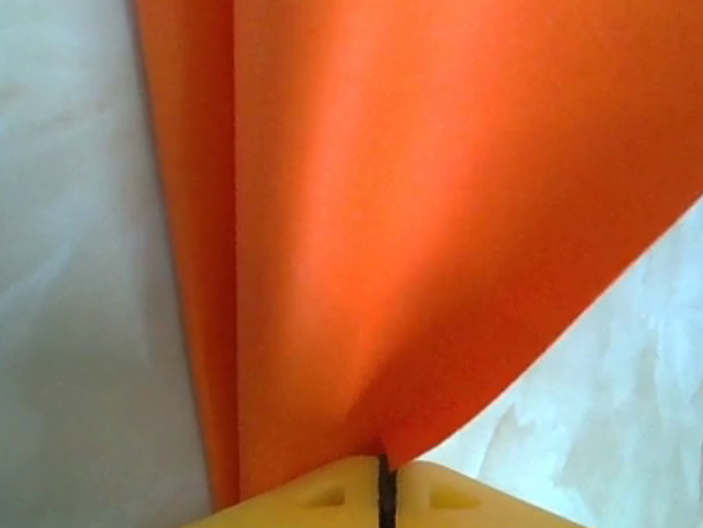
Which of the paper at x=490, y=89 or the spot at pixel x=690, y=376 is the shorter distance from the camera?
the paper at x=490, y=89

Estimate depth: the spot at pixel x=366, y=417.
3.6 in

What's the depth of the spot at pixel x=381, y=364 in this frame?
3.6 in

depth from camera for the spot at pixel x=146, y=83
3.0 in

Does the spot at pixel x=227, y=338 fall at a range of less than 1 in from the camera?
no

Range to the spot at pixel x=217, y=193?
3.1 in

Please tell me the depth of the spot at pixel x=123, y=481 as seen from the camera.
3.1 in

